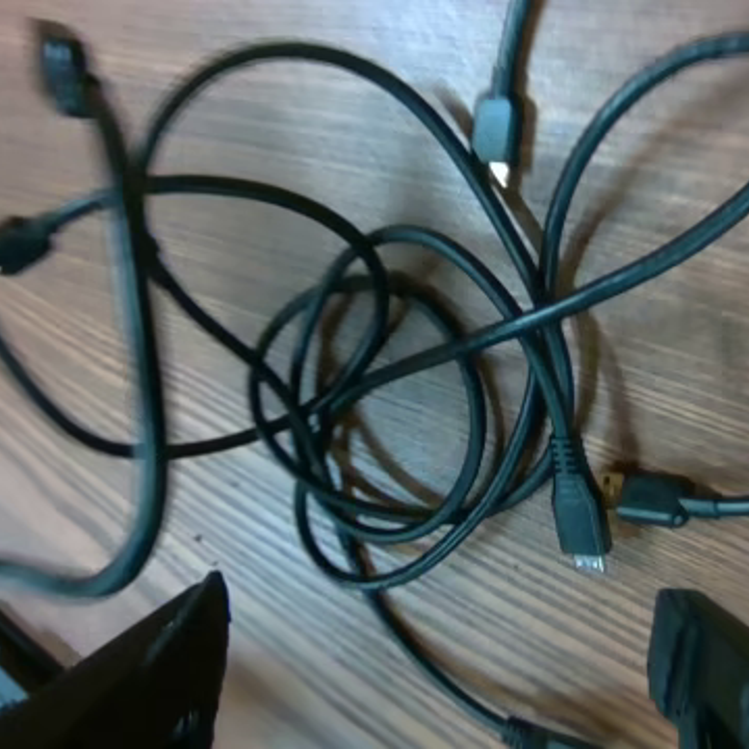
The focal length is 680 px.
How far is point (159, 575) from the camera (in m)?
0.348
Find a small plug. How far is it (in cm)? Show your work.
Position in the image: (500, 113)
Edge pixels: (494, 177), (500, 96)
Size in the image = √((500 - 494)² + (177 - 96)²) = 81 px
Real size ≈ 2.4 cm
Depth = focal length · real size / size in the image = 680 · 2.4 / 81 = 20.1 cm
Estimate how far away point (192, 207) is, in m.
0.292
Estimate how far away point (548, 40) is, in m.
0.199
